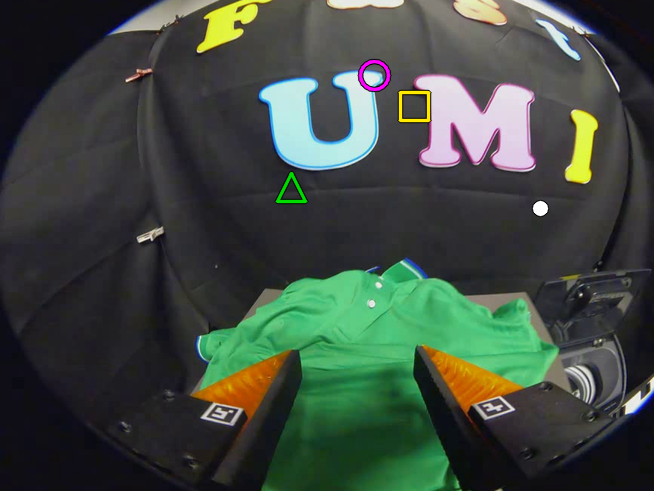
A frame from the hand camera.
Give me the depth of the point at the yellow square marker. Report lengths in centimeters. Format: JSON {"answer_cm": 51}
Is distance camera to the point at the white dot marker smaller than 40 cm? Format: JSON {"answer": false}
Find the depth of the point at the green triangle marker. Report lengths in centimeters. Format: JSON {"answer_cm": 68}
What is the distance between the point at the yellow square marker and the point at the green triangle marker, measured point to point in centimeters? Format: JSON {"answer_cm": 43}
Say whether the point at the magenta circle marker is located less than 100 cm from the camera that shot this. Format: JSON {"answer": true}
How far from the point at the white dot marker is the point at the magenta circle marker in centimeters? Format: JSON {"answer_cm": 70}
